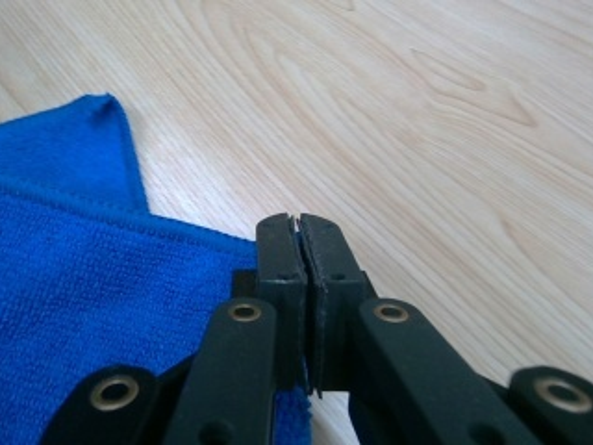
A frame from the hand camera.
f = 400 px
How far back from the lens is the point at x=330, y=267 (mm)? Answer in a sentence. Along the camera's viewing axis, the point at x=330, y=267 is 82 millimetres out.
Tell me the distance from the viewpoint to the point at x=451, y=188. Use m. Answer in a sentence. Looking through the camera, the point at x=451, y=188 is about 0.154 metres away.
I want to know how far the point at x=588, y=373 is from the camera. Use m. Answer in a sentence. From the lens, the point at x=588, y=373 is about 0.125 metres away.
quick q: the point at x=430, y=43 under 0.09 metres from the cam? No.
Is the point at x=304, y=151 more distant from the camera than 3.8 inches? Yes.
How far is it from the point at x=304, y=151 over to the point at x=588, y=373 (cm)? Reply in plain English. Straight-line distance, the point at x=304, y=151 to the point at x=588, y=373: 11.4 centimetres.
